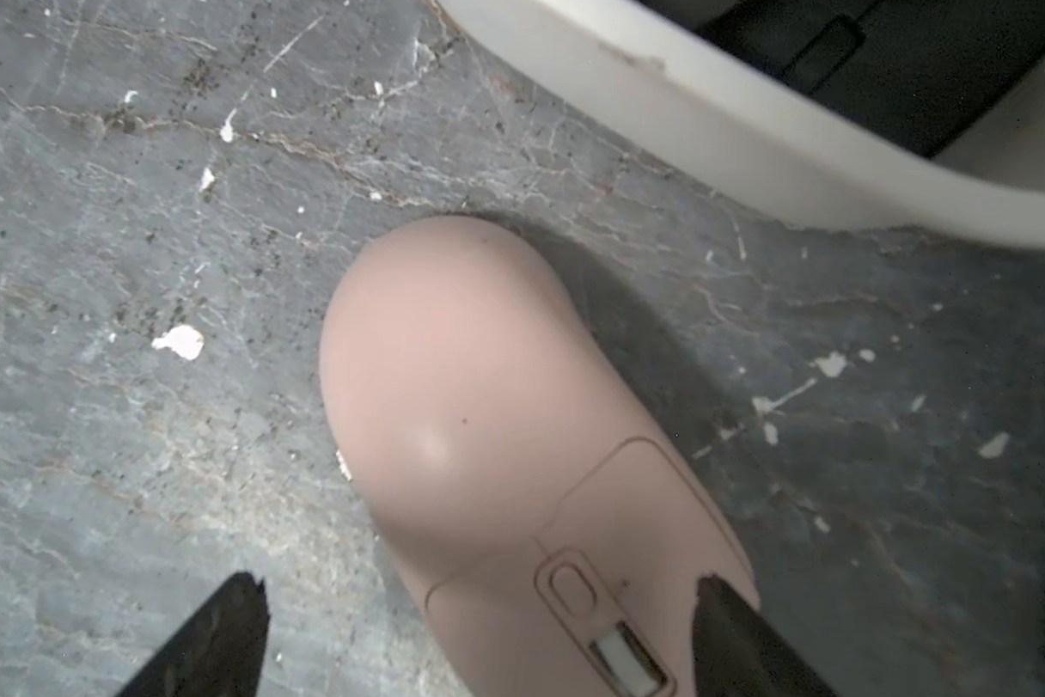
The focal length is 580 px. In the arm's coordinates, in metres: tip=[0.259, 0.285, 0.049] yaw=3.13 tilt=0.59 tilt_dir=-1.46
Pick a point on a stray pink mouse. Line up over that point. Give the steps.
Stray pink mouse: pixel (476, 452)
Spot straight below the gripper: (490, 586)
Gap right in the picture: about -0.003 m
Gap up in the picture: about 0.022 m
Picture right, in the arm's axes = (cos(yaw), sin(yaw)) = (cos(3.13), sin(3.13)) = (-1.000, 0.012)
Picture up, in the arm's axes = (-sin(yaw), cos(yaw)) = (-0.012, -1.000)
Move = gap right * picture right + gap up * picture up = -0.003 * (-1.000, 0.012) + 0.022 * (-0.012, -1.000) = (0.003, -0.022) m
New position = tip + move = (0.259, 0.285) + (0.003, -0.022) = (0.262, 0.263) m
Length of the move = sqrt(0.003^2 + (-0.022)^2) = 0.022 m
Lined up already (within 0.02 m)? 0.022 >= 0.02, so no
